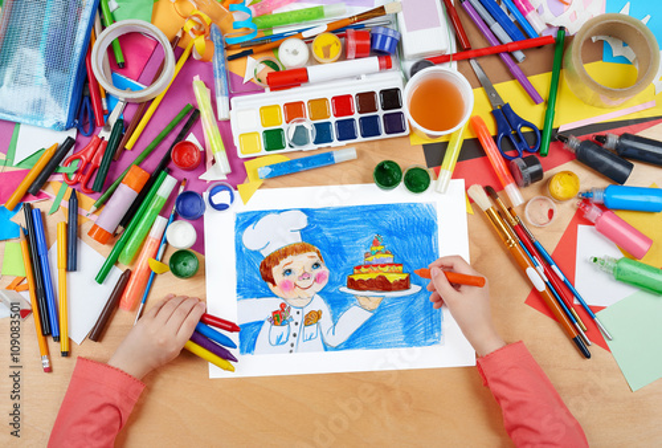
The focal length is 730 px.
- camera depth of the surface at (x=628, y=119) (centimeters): 84
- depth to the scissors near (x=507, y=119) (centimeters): 84
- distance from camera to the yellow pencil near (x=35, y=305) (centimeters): 83
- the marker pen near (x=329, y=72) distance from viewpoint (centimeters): 83
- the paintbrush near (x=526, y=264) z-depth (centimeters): 82
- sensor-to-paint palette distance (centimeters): 84
